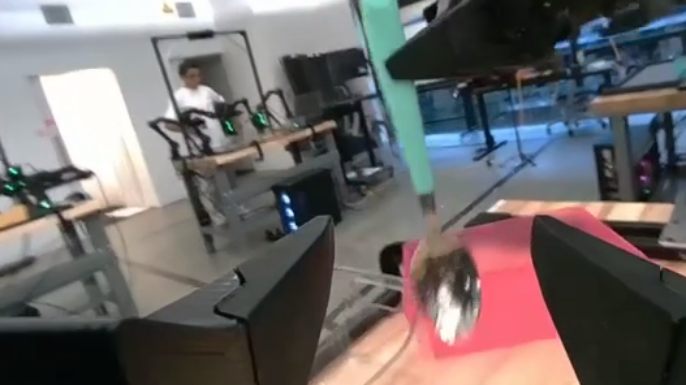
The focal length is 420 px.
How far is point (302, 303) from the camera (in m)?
0.081
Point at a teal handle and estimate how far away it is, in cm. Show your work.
Position in the image: (379, 1)
Endpoints: (383, 94), (414, 87)
Size in the image = √((414 − 383)² + (94 − 87)²) = 32 px
Actual size ≈ 1.5 cm
Depth = focal length × actual size ÷ size in the image = 420 × 1.5 ÷ 32 = 19.7 cm
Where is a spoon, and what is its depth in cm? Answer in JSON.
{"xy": [457, 292], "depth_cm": 18.7}
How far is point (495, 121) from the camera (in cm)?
465.1
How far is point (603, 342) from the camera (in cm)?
7.6
